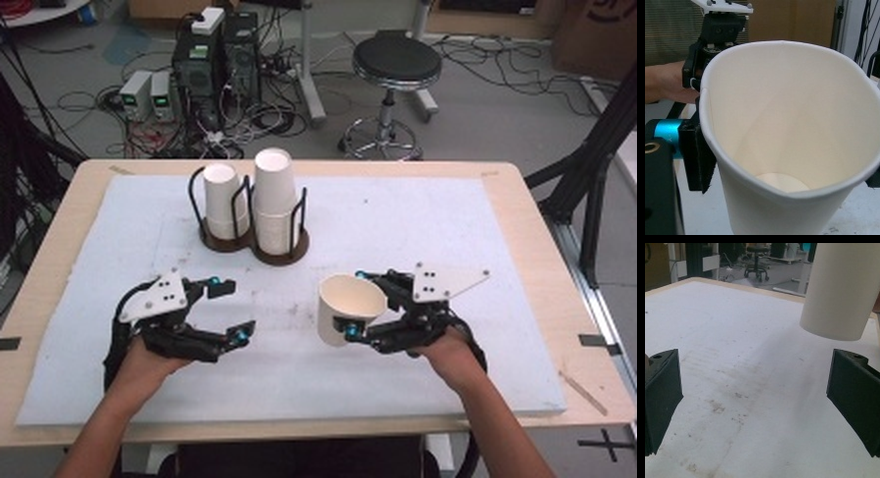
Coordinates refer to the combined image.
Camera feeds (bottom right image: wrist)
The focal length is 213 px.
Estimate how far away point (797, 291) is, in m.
2.74
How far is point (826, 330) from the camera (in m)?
0.18
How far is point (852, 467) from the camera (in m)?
0.18
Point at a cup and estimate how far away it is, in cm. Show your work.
Position in the image: (839, 287)
Opposite edges: (810, 278), (877, 294)
Size in pixels = √((877 − 810)² + (294 − 278)²) = 69 px
True size ≈ 5.4 cm
Depth = focal length × true size / size in pixels = 213 × 5.4 / 69 = 16.7 cm
